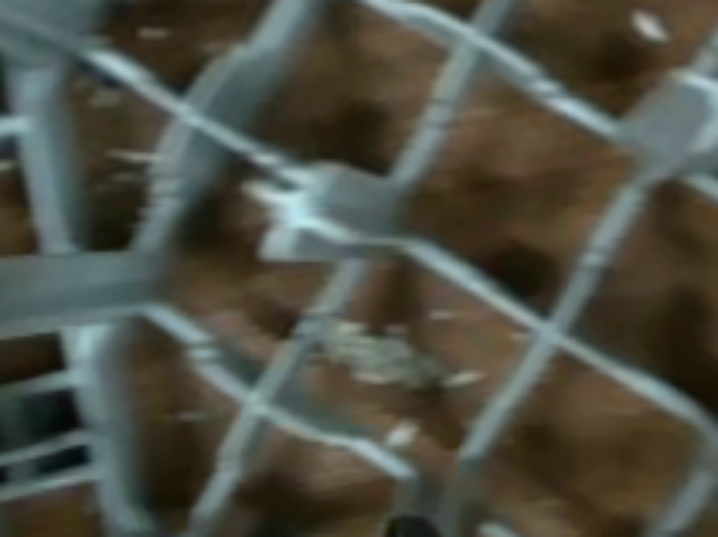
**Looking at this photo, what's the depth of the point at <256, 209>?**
22.1 cm

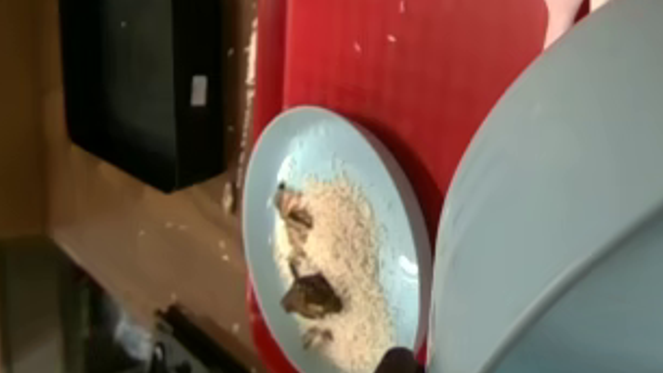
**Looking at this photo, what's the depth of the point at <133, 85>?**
67.9 cm

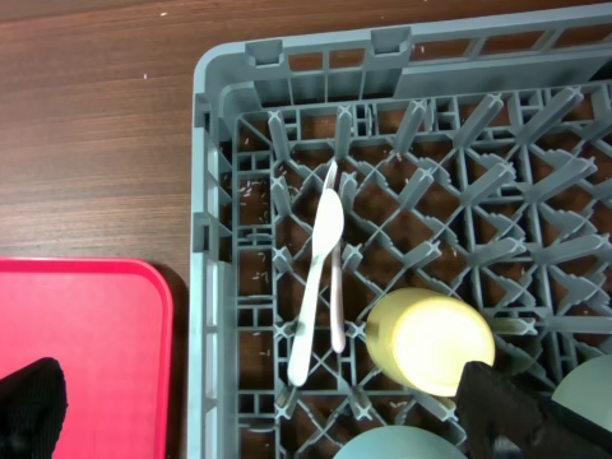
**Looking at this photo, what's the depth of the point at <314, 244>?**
33.3 cm

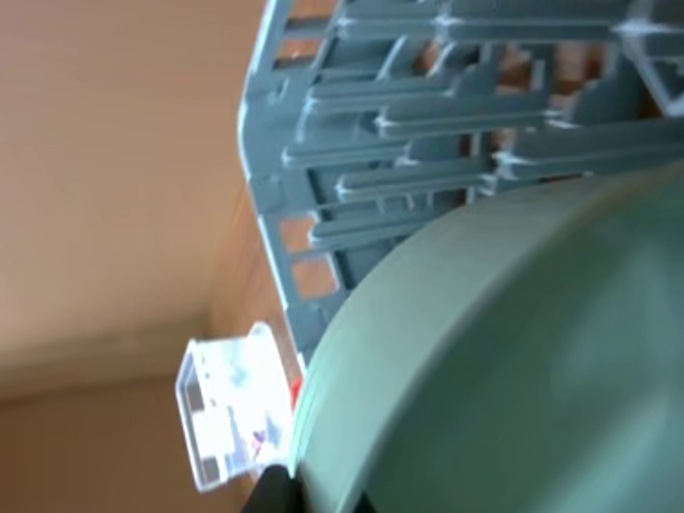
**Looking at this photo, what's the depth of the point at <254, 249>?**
77.2 cm

